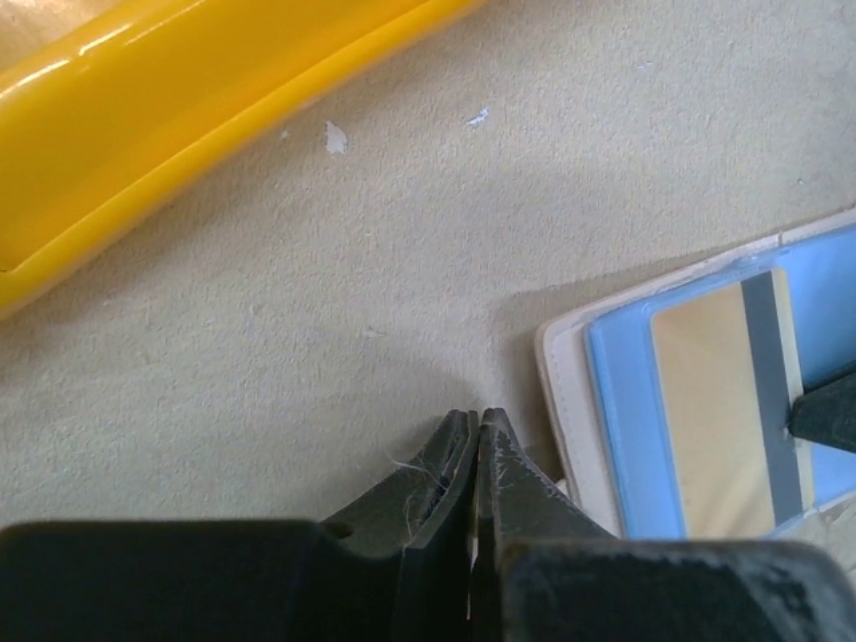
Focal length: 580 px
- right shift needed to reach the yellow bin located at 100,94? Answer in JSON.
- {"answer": false}
